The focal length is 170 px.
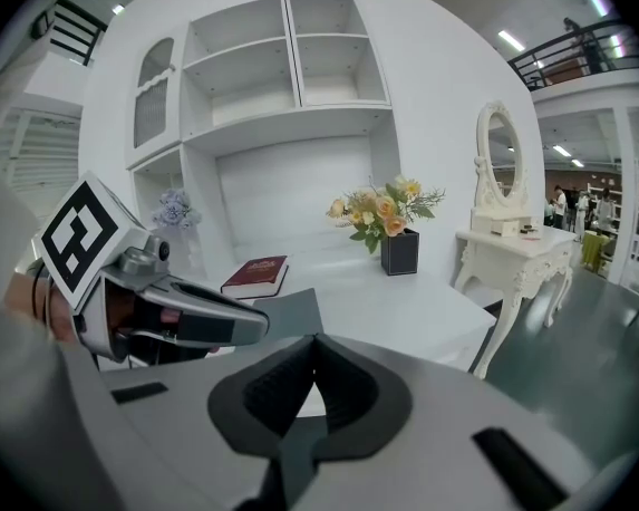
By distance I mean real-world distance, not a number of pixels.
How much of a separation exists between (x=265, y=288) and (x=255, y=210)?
1.457ft

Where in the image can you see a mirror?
(501,154)

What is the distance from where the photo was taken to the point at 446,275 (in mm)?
913

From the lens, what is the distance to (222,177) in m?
0.666

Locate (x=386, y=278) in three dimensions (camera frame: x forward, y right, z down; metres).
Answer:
(0.459, 0.189, 0.065)

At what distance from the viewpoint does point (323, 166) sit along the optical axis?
691 mm

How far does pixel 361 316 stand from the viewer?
0.328m

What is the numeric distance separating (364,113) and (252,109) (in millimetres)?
501

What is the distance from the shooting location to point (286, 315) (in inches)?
13.73

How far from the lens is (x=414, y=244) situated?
430mm

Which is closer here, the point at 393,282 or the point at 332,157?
the point at 393,282

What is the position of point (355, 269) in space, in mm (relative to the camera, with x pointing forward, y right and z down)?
(541, 116, 45)

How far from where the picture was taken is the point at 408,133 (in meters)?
0.650

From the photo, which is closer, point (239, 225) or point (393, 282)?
point (393, 282)

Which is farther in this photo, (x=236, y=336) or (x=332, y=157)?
(x=332, y=157)

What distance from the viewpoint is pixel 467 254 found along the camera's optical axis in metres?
0.782

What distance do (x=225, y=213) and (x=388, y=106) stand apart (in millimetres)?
777

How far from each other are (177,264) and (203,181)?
42.4 centimetres
